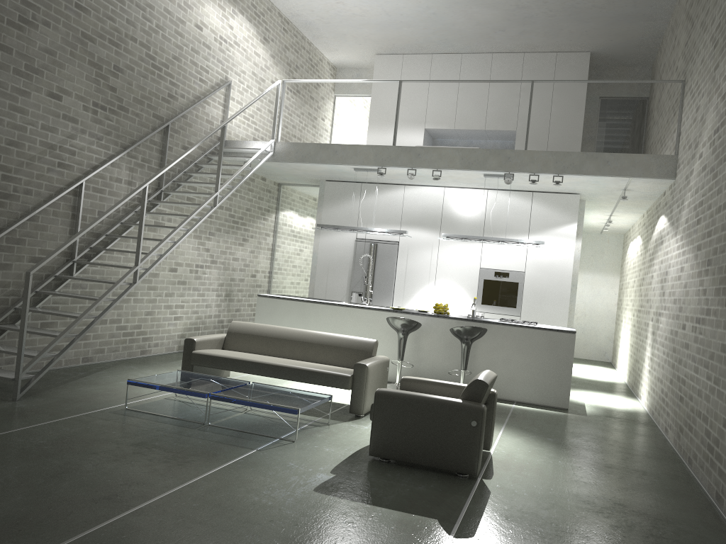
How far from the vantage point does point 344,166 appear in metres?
9.42

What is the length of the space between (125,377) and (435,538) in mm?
4668

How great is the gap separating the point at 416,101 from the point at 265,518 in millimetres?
10523

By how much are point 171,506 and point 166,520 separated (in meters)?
0.20

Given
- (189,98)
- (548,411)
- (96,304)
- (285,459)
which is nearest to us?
(285,459)

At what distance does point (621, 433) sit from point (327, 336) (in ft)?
10.9

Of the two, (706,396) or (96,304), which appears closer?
(706,396)

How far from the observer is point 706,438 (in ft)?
16.4

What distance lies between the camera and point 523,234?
32.3ft

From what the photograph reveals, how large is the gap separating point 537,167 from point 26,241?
6189mm

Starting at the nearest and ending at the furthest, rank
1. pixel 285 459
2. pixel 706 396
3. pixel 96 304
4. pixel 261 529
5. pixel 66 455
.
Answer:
1. pixel 261 529
2. pixel 66 455
3. pixel 285 459
4. pixel 706 396
5. pixel 96 304

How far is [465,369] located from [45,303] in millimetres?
4847

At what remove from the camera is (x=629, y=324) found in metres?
11.6

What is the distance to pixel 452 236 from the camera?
893 cm

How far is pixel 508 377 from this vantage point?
7.99m

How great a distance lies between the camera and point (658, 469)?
5.36 m

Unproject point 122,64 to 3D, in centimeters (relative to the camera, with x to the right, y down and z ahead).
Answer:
(-291, -251, 759)

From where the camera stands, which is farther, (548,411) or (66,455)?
(548,411)

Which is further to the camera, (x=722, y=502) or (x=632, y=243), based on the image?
(x=632, y=243)

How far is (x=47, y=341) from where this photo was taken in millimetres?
6891

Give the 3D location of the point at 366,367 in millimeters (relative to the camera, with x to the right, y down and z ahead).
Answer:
(38, 939, 6144)

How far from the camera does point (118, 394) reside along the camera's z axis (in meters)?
6.11

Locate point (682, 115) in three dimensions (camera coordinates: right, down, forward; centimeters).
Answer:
(398, -196, 784)
